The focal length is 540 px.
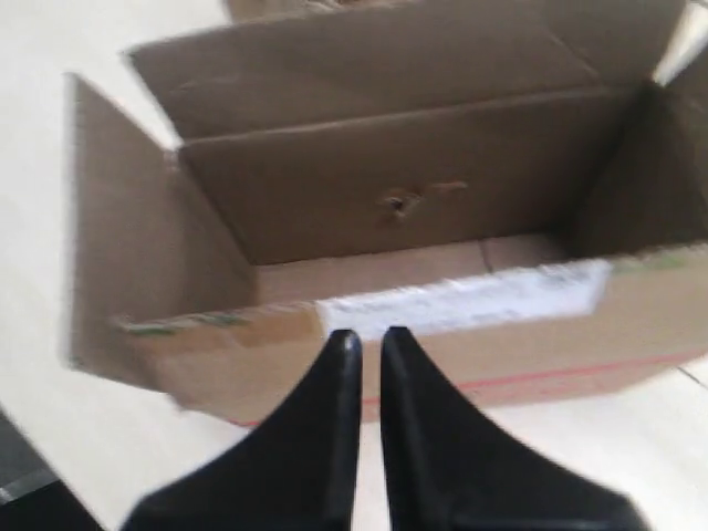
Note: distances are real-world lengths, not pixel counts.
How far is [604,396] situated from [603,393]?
19mm

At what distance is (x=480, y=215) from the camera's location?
0.406 metres

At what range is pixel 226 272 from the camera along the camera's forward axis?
370 mm

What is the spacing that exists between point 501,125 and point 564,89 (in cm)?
3.7

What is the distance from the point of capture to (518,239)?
1.463 ft

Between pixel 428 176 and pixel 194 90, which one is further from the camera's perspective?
pixel 428 176

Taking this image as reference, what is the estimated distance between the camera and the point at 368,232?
1.358 feet

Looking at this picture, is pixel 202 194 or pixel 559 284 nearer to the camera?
pixel 559 284

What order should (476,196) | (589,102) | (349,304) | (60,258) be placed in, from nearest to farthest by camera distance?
(349,304) < (589,102) < (476,196) < (60,258)

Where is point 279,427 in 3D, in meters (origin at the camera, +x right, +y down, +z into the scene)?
(-0.010, 0.025, 0.076)

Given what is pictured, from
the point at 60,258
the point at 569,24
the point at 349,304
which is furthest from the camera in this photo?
the point at 60,258

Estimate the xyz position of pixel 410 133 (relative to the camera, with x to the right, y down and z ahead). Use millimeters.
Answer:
(32, -62, 303)

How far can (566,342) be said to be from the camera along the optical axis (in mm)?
251

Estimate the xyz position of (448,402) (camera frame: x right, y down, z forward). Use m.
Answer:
(0.015, 0.024, 0.084)

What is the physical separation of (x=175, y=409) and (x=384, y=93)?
0.944 ft

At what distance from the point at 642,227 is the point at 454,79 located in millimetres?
144

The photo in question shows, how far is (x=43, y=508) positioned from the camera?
1.843 ft

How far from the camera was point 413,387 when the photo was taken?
0.089m

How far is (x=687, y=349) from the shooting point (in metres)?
0.280

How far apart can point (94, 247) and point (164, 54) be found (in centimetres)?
9.0

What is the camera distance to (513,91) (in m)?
0.282

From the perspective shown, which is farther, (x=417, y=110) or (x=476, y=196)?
(x=476, y=196)
